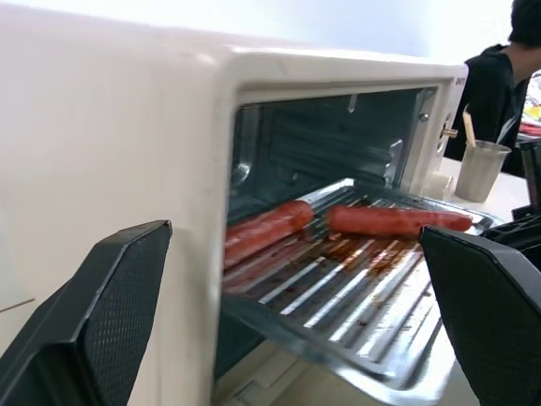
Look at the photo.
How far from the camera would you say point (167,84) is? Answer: Roughly 0.108 m
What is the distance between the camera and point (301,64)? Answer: Roughly 0.128 m
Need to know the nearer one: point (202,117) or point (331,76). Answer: Point (202,117)
